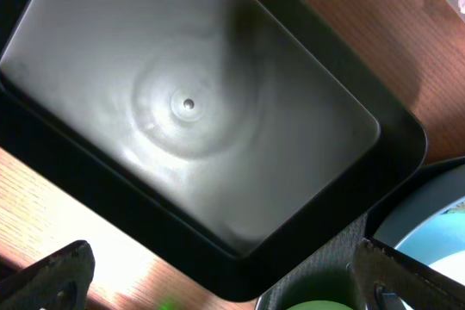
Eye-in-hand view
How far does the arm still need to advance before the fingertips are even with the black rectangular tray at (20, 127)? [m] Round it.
0.12 m

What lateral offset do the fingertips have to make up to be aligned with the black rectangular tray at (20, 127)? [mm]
left: 151 mm

